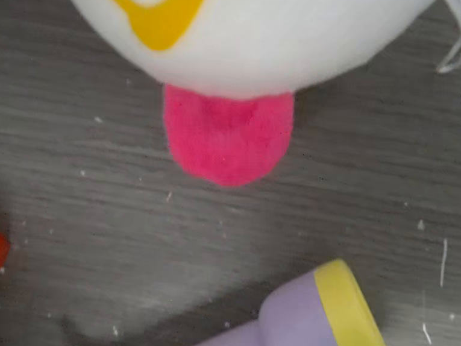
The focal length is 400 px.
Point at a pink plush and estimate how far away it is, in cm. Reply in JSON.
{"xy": [228, 138], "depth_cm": 10.7}
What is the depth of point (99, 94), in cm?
14.8
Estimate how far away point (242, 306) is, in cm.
15.6
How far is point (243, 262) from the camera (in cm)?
15.4
